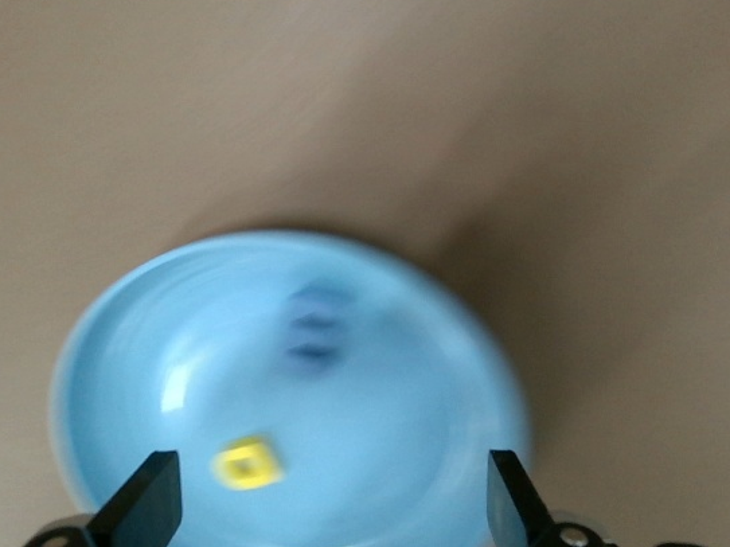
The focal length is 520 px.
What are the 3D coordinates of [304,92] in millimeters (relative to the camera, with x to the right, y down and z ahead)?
(-23, -69, 196)

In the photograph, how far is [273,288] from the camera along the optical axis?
0.720 feet

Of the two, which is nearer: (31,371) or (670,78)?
(670,78)

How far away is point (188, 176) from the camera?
0.689 ft

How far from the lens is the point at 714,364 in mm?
223

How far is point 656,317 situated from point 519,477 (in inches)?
4.89

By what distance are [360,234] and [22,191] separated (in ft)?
0.469

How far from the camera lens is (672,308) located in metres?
0.215

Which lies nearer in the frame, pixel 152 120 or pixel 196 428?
pixel 152 120

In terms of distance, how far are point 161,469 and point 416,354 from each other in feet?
0.380

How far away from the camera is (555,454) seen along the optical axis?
0.244 m

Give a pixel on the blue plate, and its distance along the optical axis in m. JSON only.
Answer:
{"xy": [121, 340], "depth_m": 0.226}

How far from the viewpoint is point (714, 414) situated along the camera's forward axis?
231mm

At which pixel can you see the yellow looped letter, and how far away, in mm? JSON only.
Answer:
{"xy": [248, 463], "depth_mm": 249}

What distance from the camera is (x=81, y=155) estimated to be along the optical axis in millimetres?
210

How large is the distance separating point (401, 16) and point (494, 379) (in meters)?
0.139

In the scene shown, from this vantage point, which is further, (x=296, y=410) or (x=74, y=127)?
(x=296, y=410)

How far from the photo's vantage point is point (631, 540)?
0.847 ft

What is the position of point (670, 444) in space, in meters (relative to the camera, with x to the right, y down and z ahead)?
(0.140, 0.079, 0.238)
